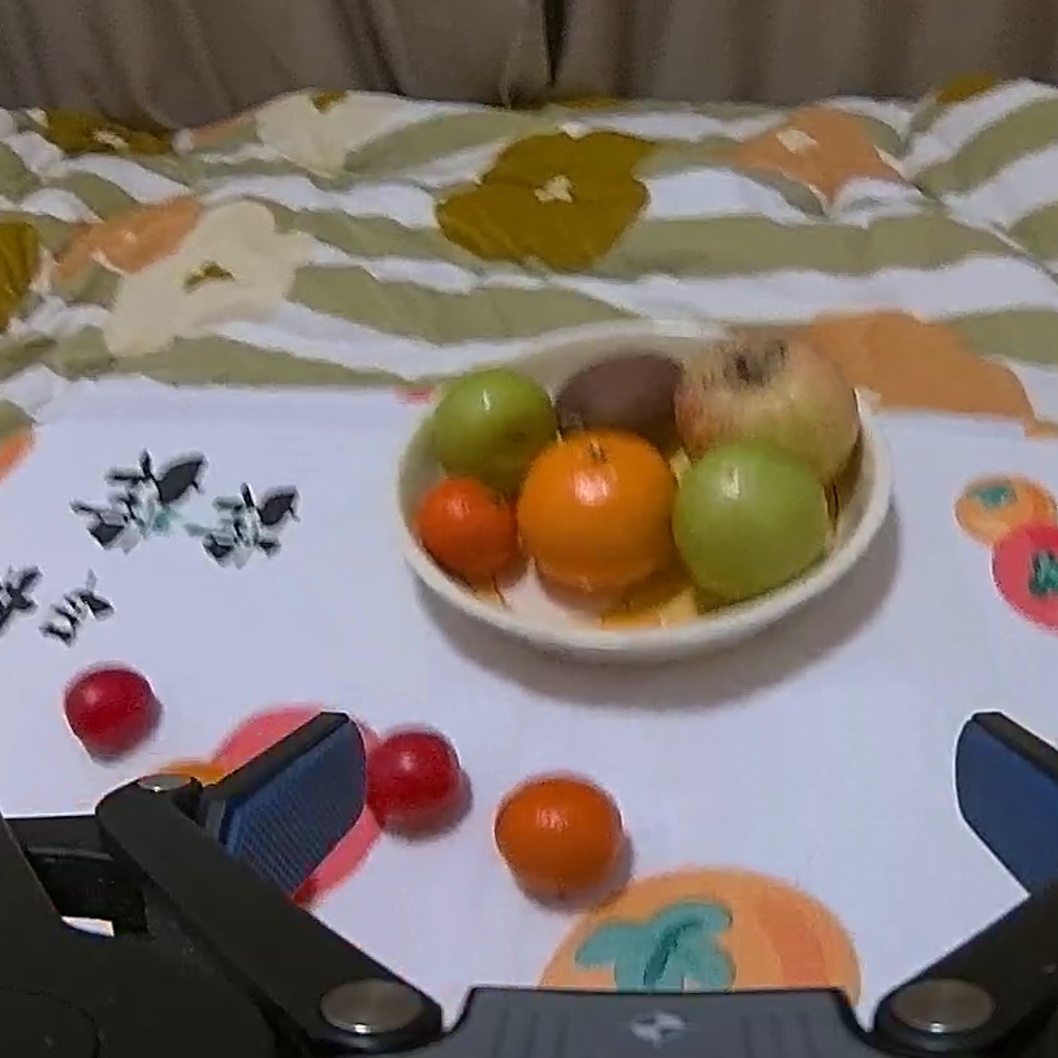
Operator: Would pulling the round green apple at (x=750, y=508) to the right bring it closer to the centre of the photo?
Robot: no
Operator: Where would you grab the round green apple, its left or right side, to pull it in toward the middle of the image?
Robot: left
